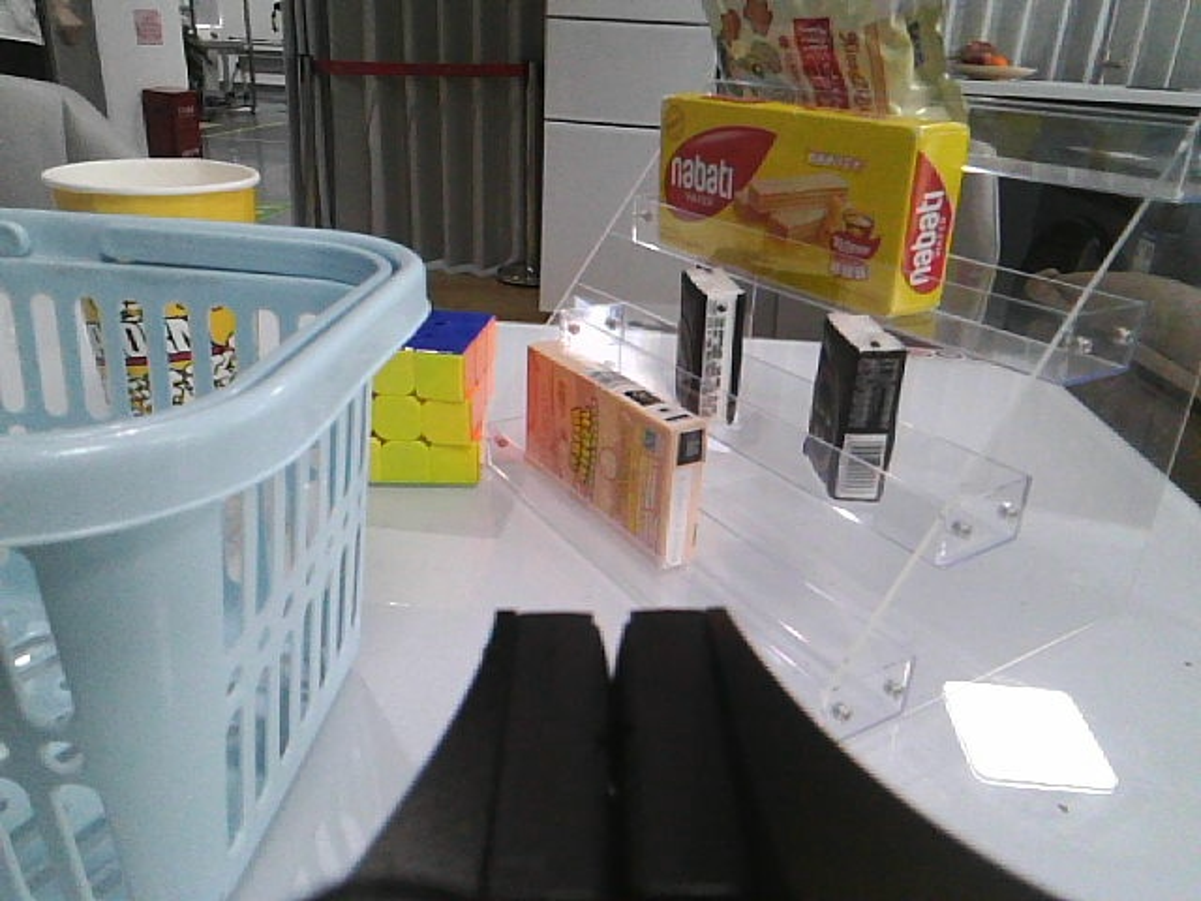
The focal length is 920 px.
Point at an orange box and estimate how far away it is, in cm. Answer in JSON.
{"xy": [832, 205], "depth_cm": 45.7}
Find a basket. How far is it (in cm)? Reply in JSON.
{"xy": [181, 543], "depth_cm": 21.2}
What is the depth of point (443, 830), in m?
0.074
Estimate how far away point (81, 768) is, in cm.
24.2
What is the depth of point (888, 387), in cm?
39.2
